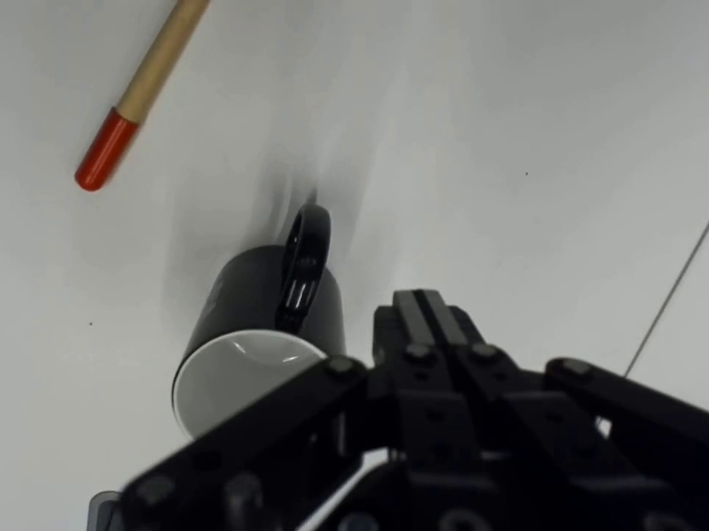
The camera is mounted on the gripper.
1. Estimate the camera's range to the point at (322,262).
0.248m.
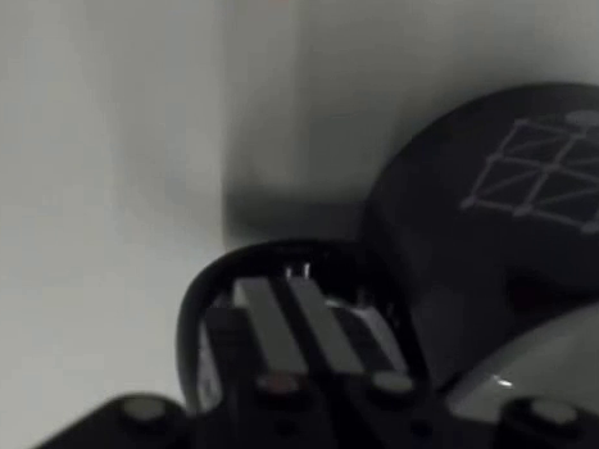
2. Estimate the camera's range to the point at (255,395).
0.128m.
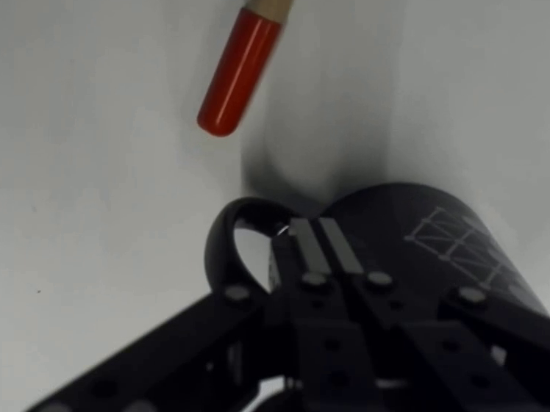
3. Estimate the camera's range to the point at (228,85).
0.203m.
